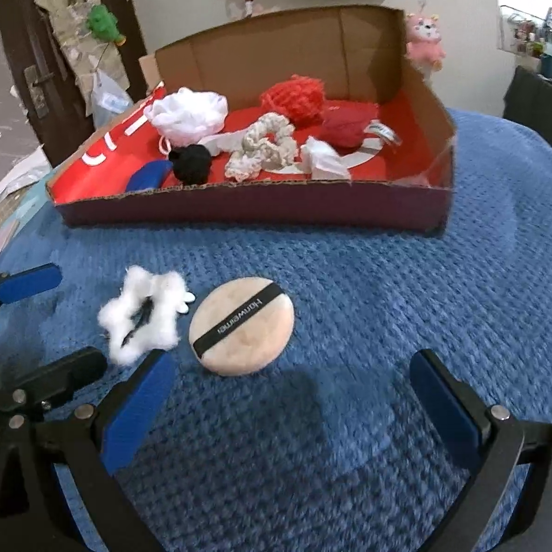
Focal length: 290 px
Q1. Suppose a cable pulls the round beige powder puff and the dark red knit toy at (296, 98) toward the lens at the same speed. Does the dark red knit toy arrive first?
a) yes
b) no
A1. b)

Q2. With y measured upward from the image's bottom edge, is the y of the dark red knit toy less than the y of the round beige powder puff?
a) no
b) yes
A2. a)

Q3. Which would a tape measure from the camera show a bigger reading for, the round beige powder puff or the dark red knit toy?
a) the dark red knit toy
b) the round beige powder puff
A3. a)

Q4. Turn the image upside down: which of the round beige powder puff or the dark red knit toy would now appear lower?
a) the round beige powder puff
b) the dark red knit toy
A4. b)

